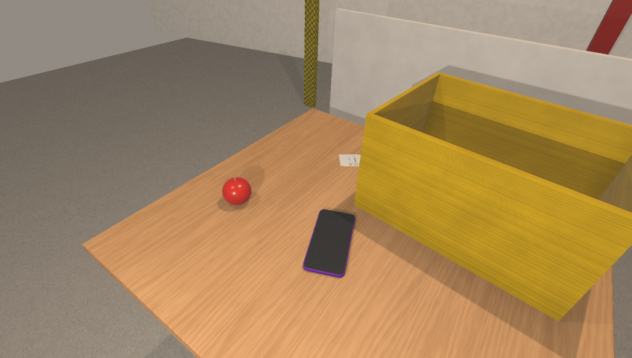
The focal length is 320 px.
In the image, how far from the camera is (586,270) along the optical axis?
450 millimetres

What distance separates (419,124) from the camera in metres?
0.789

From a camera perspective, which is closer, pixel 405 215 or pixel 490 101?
pixel 405 215

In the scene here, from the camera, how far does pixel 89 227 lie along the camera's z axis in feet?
6.015

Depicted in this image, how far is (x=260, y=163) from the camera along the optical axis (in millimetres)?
825

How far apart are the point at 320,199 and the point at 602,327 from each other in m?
0.524

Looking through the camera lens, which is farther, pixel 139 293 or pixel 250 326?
pixel 139 293

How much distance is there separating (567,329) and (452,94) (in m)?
0.503

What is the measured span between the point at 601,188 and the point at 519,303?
0.316 meters

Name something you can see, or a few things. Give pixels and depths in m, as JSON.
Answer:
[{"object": "phone", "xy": [330, 244], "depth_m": 0.613}]

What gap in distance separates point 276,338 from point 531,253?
405 millimetres

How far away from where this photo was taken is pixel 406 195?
602 millimetres

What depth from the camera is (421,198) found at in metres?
0.583

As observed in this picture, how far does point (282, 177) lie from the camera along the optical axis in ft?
2.565

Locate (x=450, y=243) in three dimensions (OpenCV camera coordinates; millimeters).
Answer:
(244, 117, 586)

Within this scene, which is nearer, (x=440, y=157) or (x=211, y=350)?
(x=211, y=350)

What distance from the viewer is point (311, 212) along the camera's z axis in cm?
69.0

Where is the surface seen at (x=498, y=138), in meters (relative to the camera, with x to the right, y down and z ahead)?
(0.412, -0.092, 0.729)
